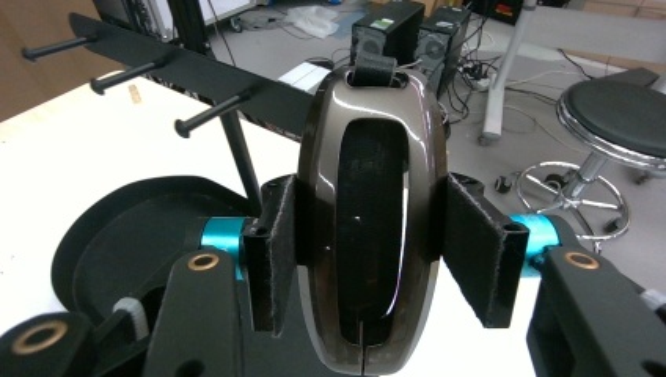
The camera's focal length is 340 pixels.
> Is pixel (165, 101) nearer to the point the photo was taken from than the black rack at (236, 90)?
no
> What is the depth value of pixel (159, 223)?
33.8 cm
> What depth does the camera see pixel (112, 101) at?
49.6 cm
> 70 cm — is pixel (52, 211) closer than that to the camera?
yes
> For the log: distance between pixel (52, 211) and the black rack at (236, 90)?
30.9 cm
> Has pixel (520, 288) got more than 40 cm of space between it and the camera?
no
